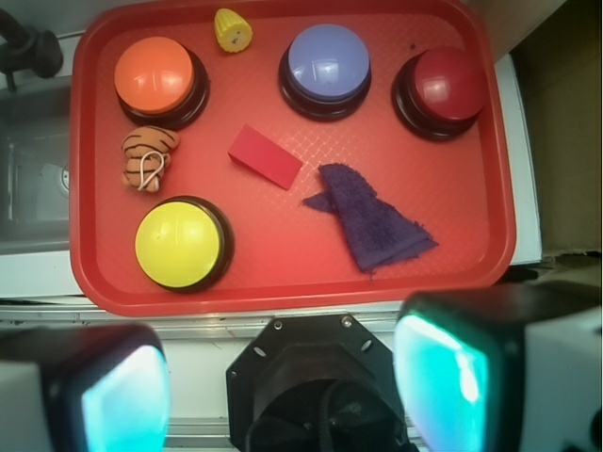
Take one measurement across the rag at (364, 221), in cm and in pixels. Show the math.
Real size ≈ 11.3 cm
Edge pixels: (320, 178), (404, 261)
Size in the image = √((404 − 320)² + (261 − 178)²) = 118 px
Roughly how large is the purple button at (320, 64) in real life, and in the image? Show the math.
Real size ≈ 7.6 cm
Edge pixels: (285, 64), (369, 64)
Size in the image = 369 − 285 = 84 px
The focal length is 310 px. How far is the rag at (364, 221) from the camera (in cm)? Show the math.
Distance = focal length × real size / size in the image = 310 × 11.3 / 118 = 29.7 cm
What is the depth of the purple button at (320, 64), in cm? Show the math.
Distance = focal length × real size / size in the image = 310 × 7.6 / 84 = 28.0 cm
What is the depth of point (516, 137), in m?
0.310
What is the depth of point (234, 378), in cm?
28.5
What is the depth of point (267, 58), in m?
0.305
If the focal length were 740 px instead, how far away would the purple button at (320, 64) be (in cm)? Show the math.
Distance = focal length × real size / size in the image = 740 × 7.6 / 84 = 67.0 cm
